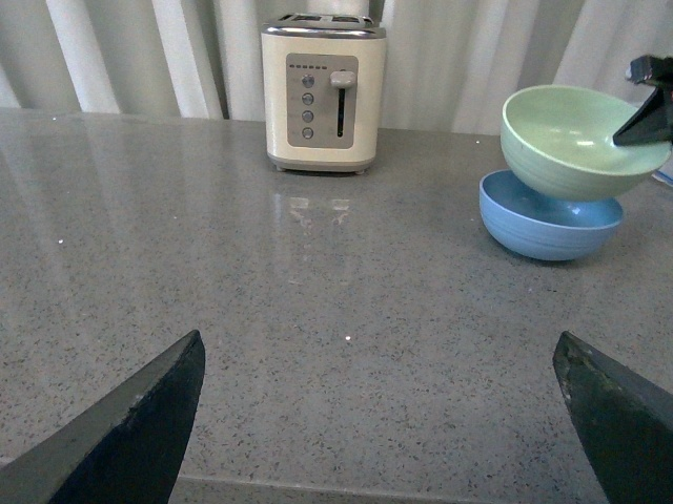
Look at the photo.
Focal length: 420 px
Distance the end effector must still advance to come level with the green bowl at pixel (557, 130) in mm?

365

What's the spacing between the jaw tips and the blue bowl at pixel (545, 228) in mm?

317

sideways offset the green bowl at pixel (557, 130) vs gripper
Answer in mm.

223 right

